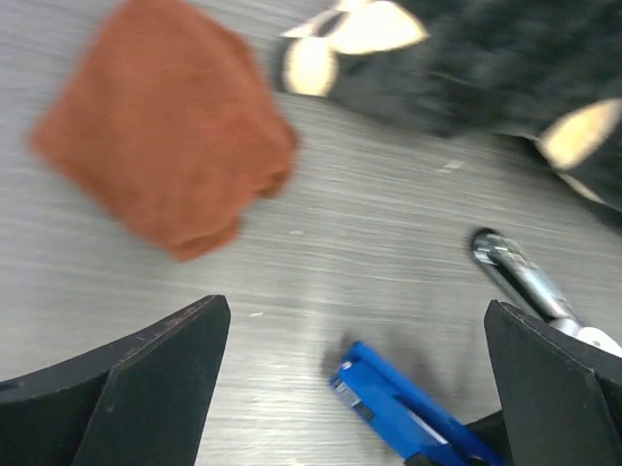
**Question:** The rust-brown cloth width (centimeters)?
**Answer:** 14.4 cm

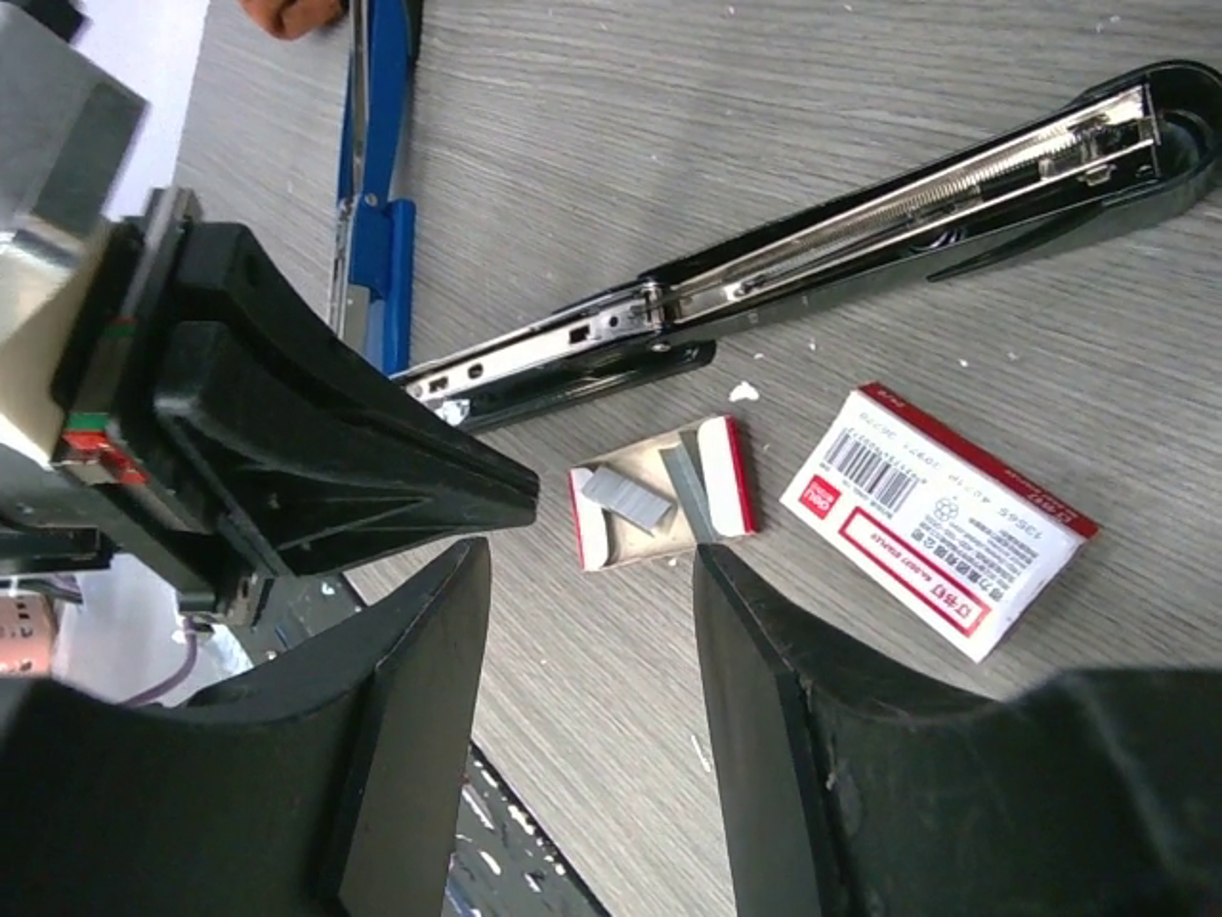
**Question:** The box @ column 965, row 539 width (centimeters)?
**Answer:** 4.3 cm

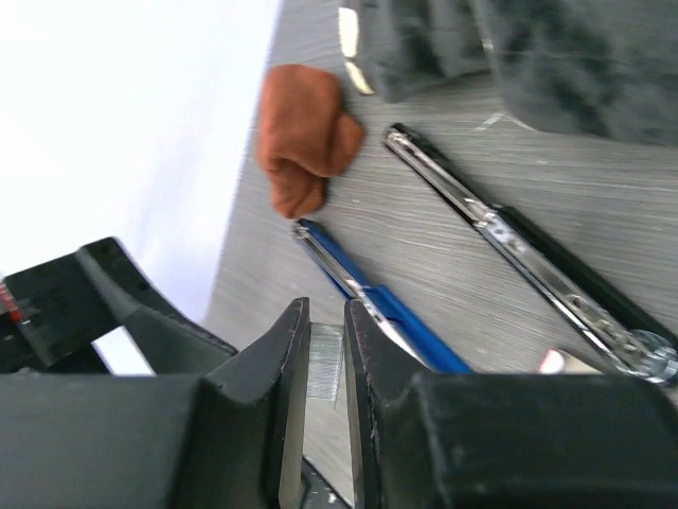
**Question:** The brown cloth width (centimeters)?
**Answer:** 10.8 cm

